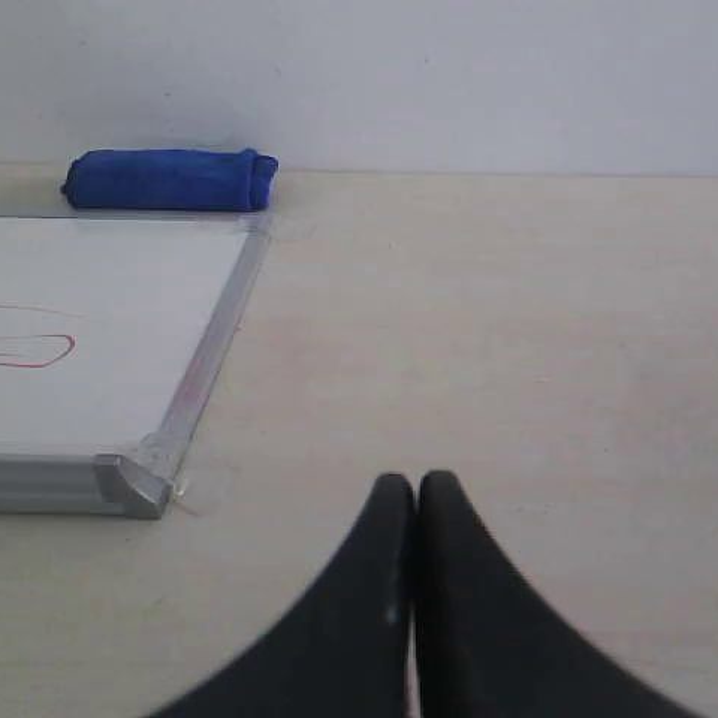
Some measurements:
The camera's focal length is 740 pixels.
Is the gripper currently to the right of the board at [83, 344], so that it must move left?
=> yes
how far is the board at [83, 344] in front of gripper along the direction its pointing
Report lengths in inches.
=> approximately 12.2 inches
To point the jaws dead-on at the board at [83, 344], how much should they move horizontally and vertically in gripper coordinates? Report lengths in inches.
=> left by 7.8 inches and down by 3.6 inches
